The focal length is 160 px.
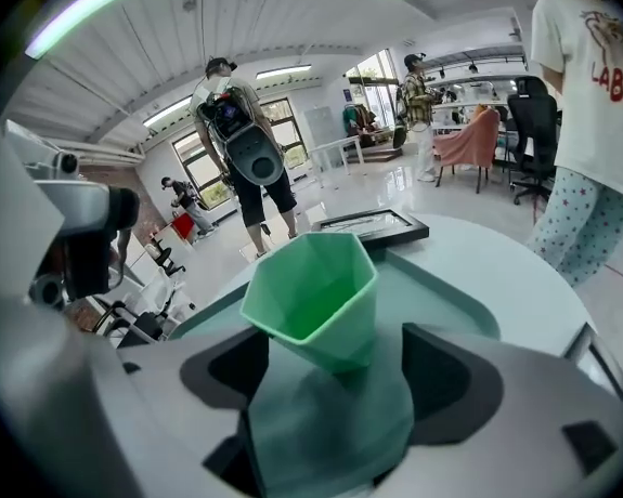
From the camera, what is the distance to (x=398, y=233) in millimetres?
188

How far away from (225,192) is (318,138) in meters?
3.02

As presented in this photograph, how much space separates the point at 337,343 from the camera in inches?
2.73

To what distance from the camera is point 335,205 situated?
2125mm

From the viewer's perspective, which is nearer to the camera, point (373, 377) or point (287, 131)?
point (373, 377)

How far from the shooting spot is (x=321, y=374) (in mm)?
117

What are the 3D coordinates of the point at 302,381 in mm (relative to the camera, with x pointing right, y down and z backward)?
(-9, 111, -117)

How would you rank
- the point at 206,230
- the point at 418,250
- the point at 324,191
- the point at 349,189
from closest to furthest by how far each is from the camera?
the point at 418,250, the point at 349,189, the point at 324,191, the point at 206,230

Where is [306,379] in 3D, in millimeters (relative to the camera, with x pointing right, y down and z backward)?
(-7, 109, -117)

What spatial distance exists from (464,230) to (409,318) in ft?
0.55

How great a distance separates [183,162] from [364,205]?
15.312 ft

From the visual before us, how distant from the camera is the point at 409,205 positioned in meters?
1.48

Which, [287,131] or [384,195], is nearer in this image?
[384,195]

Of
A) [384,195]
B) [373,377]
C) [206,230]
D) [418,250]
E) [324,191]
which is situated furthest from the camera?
[206,230]

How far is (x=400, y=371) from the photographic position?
0.312ft

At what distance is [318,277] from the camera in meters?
0.11

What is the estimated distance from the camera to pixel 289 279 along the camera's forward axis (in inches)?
4.09

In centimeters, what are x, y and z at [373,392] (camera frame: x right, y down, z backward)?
(4.2, 10.5, -9.1)

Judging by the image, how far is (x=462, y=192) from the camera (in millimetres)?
1296

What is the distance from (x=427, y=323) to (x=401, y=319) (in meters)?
0.02

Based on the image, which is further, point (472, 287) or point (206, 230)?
point (206, 230)

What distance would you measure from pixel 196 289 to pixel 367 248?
7.552 feet

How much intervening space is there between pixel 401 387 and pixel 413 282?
10.2cm
